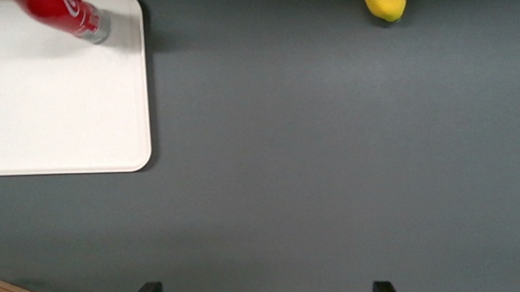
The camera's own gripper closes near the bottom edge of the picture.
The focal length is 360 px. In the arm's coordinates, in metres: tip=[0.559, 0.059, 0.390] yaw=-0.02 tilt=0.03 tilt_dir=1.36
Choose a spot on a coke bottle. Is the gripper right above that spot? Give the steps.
Coke bottle: at (48, 5)
Spot straight below the gripper: (279, 176)
Gap right in the picture ≈ -0.261 m
Gap up in the picture ≈ 0.222 m
Picture right, in the arm's axes = (cos(yaw), sin(yaw)) = (cos(-0.02), sin(-0.02)) = (1.000, -0.020)
Picture up, in the arm's axes = (-sin(yaw), cos(yaw)) = (0.020, 1.000)
Move = gap right · picture right + gap up · picture up = -0.261 · (1.000, -0.020) + 0.222 · (0.020, 1.000) = (-0.257, 0.227) m
New position = tip + move = (0.559, 0.059) + (-0.257, 0.227) = (0.302, 0.286) m
Length of the move = √((-0.257)² + 0.227²) = 0.343 m
Lined up (within 0.02 m)? 0.343 ≥ 0.02, so no
